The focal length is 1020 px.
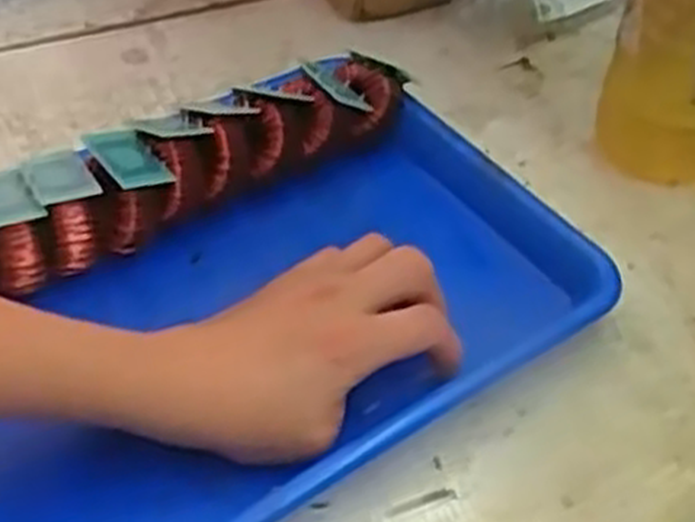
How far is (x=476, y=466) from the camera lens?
46.8 centimetres

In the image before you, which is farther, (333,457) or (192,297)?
(192,297)

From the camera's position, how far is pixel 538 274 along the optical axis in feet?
1.737

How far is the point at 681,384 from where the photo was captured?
0.501m

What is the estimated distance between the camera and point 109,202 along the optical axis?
0.507m

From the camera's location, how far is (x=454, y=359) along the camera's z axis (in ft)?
1.571

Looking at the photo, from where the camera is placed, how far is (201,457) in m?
0.452

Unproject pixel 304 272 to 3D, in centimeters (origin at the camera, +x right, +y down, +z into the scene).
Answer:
(-2.0, 0.5, 48.7)

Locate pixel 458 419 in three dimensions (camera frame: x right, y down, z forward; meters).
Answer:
(0.053, 0.075, 0.483)

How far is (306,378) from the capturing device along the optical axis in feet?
1.400

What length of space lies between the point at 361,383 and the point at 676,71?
25.3 cm

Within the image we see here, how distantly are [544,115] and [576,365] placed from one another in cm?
20.2

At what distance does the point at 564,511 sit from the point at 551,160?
0.792ft

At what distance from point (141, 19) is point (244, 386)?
38.6 cm

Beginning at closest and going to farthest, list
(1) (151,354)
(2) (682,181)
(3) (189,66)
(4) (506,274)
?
1. (1) (151,354)
2. (4) (506,274)
3. (2) (682,181)
4. (3) (189,66)

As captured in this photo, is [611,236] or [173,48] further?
[173,48]

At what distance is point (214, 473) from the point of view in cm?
45.1

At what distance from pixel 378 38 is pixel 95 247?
0.275m

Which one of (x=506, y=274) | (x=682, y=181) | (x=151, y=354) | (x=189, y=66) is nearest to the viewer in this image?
(x=151, y=354)

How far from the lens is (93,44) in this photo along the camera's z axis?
27.28 inches

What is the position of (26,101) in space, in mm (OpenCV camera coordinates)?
(-201, -101, 644)

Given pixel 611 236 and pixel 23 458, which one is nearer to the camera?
pixel 23 458

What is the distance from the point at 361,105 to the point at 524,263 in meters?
0.134
